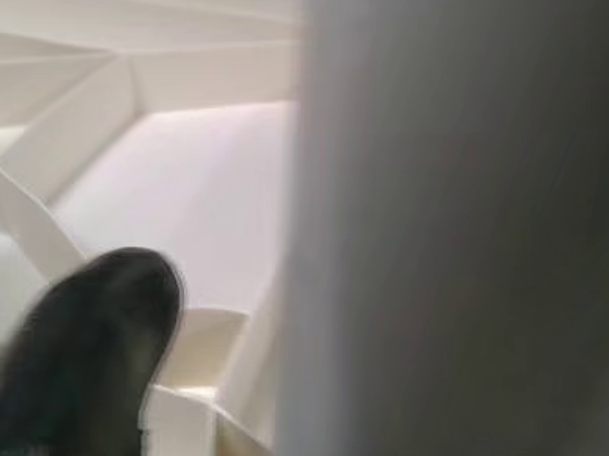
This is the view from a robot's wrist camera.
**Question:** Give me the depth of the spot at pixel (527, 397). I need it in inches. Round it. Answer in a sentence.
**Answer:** The depth of the spot at pixel (527, 397) is 3 inches.

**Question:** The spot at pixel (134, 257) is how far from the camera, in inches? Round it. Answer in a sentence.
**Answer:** The spot at pixel (134, 257) sits 3 inches from the camera.

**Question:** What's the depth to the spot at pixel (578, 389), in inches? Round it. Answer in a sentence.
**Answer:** The spot at pixel (578, 389) is at a depth of 3 inches.

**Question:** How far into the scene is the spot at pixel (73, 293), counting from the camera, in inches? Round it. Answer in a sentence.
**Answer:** The z-distance from the camera to the spot at pixel (73, 293) is 3 inches.

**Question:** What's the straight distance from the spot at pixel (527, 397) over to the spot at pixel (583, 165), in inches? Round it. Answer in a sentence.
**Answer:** A straight line from the spot at pixel (527, 397) to the spot at pixel (583, 165) would be 1 inch long.

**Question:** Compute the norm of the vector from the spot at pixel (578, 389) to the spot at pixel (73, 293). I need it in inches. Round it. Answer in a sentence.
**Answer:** Going straight from the spot at pixel (578, 389) to the spot at pixel (73, 293) covers 2 inches.

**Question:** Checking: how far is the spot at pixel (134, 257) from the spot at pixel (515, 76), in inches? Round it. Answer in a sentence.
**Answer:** The spot at pixel (134, 257) and the spot at pixel (515, 76) sit about 2 inches from each other.

